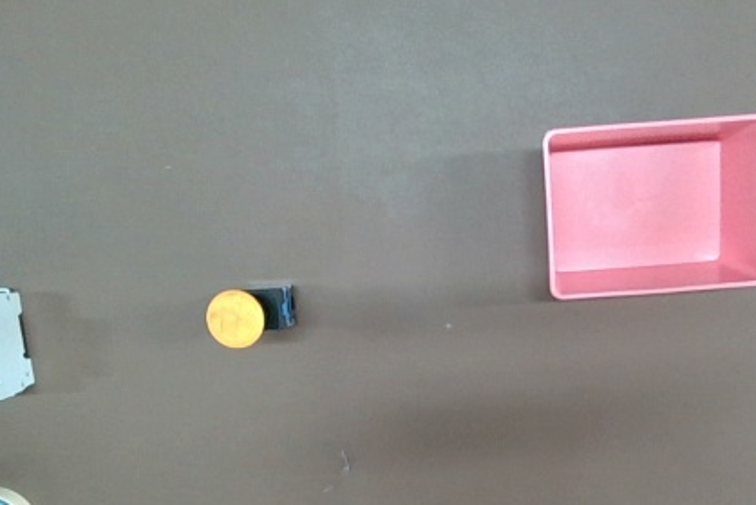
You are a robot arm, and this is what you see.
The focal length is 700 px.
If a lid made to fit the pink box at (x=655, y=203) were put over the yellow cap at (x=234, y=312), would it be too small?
No.
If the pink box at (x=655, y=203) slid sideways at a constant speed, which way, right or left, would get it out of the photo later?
Left.
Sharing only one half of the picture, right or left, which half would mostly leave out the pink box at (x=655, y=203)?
Left.
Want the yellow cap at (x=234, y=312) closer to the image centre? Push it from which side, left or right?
Left.
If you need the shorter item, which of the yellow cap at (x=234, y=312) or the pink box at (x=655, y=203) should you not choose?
The pink box.
